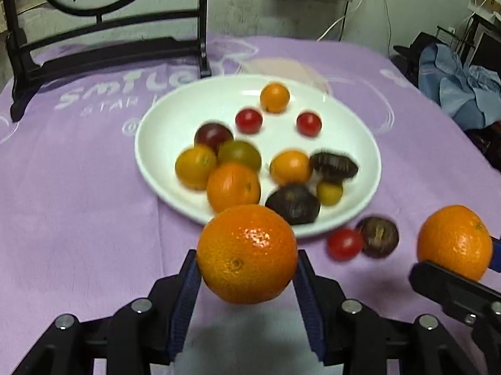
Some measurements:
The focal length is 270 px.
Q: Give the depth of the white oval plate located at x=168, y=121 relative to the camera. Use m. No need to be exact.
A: approx. 0.29 m
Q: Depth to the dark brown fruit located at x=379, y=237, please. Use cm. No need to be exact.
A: approx. 21 cm
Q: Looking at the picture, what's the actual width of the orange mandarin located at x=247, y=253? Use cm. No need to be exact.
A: approx. 4 cm
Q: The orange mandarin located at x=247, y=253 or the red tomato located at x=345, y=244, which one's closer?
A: the orange mandarin
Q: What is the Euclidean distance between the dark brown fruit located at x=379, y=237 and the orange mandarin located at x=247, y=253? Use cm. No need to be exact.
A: approx. 16 cm
